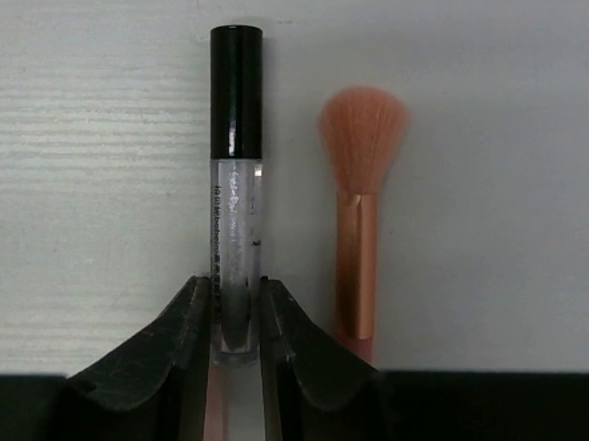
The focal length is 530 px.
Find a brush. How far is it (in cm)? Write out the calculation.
Position in the image: (364, 119)
Edges: (334, 306), (368, 86)
Apparent size = sqrt((368 - 334)**2 + (306 - 86)**2) = 223 px
Physical size ~ 6.1 cm
Distance = focal length * physical size / apparent size = 530 * 6.1 / 223 = 14.5 cm
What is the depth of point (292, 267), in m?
0.15
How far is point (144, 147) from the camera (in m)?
0.15
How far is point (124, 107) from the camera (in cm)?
14.6
